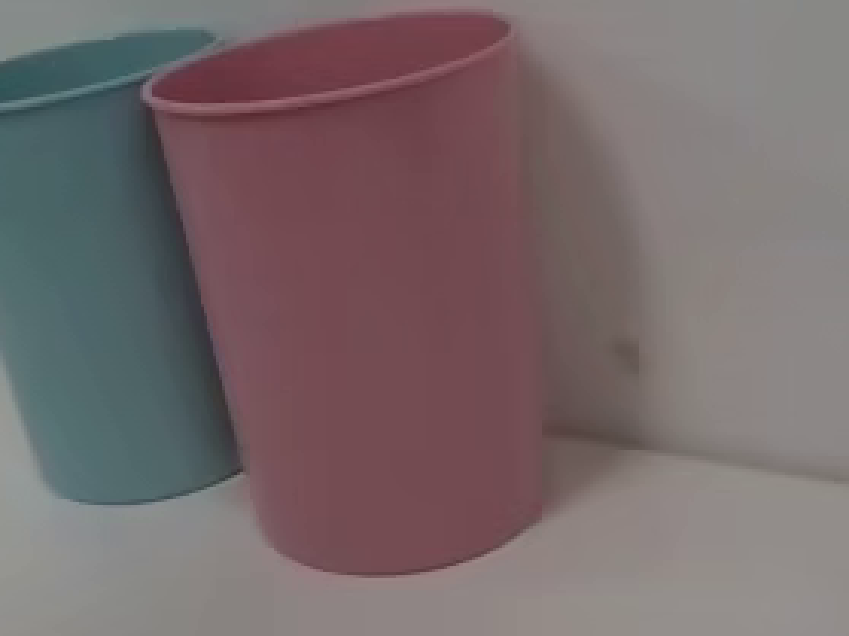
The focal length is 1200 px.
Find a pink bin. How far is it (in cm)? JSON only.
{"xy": [360, 248], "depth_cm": 47.6}
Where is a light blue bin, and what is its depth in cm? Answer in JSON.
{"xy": [62, 202], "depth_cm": 57.6}
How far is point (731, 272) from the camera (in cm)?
53.1
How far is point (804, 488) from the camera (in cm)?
54.0
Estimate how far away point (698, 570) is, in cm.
50.1
